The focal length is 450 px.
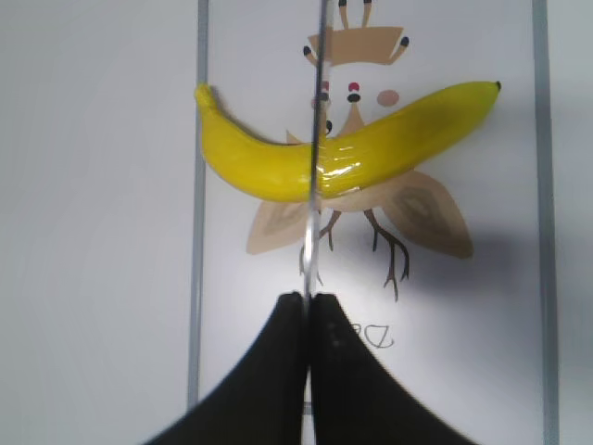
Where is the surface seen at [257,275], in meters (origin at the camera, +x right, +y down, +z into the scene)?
(-0.028, 0.045, 0.299)

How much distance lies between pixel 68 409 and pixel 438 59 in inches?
13.73

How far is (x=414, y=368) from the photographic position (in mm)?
274

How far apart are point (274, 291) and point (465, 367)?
0.403ft

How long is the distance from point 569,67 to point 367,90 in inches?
4.55

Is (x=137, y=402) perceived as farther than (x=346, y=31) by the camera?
Yes

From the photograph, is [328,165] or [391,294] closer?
[328,165]

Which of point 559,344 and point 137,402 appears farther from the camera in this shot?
point 137,402

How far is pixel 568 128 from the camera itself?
0.869 ft

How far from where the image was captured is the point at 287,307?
0.355ft

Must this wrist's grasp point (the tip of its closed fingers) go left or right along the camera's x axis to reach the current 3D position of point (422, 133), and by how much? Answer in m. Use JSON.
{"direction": "right", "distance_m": 0.066}

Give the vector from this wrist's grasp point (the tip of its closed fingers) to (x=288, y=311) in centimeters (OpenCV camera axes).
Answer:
(-0.5, -0.9, -1.5)

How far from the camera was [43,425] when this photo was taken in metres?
0.335

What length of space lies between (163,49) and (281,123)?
106mm

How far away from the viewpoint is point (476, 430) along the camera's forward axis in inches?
10.45

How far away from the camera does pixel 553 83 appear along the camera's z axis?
267 mm

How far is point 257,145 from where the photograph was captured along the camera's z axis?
27.1cm

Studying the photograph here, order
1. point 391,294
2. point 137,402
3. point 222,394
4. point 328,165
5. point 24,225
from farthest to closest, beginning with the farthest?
point 24,225, point 137,402, point 391,294, point 328,165, point 222,394

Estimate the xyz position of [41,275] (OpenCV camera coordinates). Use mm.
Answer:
(-192, 50, 341)

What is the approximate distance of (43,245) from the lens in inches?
13.46

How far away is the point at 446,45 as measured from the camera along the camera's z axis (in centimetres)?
27.9

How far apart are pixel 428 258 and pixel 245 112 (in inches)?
5.97

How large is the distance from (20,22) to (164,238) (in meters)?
0.208

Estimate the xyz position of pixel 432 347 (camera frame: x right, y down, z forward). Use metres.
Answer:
(0.079, 0.083, 0.272)

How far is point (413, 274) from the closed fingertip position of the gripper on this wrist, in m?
0.170

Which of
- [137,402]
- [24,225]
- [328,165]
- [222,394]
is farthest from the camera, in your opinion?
[24,225]

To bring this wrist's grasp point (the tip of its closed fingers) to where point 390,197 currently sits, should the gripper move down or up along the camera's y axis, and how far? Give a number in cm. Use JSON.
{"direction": "up", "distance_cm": 3.9}
